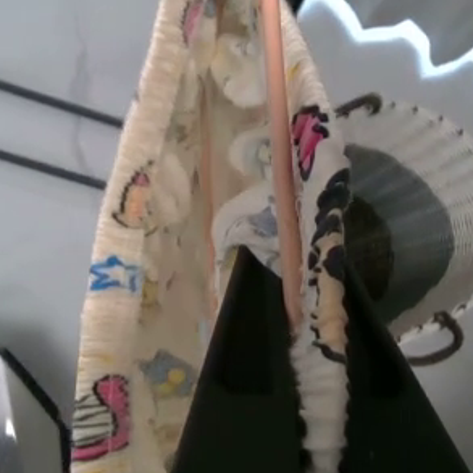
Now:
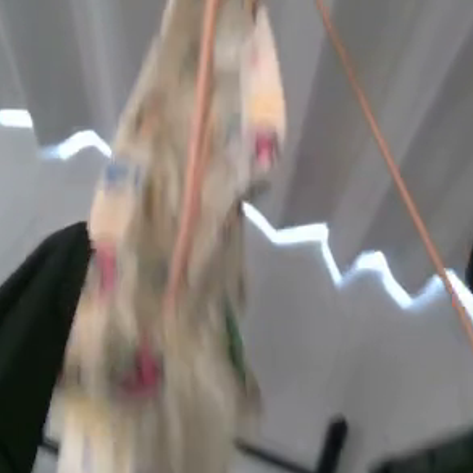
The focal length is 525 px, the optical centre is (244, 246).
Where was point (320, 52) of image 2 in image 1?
out of view
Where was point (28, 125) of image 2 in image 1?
out of view
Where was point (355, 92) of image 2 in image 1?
out of view
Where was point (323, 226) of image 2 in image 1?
out of view
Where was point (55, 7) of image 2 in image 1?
out of view
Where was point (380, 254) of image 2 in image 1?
out of view
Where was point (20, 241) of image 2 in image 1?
out of view
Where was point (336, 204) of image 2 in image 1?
out of view
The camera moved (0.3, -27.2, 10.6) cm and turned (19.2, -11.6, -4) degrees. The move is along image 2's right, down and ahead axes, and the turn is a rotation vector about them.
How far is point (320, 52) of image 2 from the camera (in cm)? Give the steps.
In image 1: out of view, so can't triangulate
Estimated depth ≈ 86.2 cm
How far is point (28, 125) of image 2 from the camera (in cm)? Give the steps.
In image 1: out of view, so can't triangulate
Estimated depth ≈ 134.7 cm
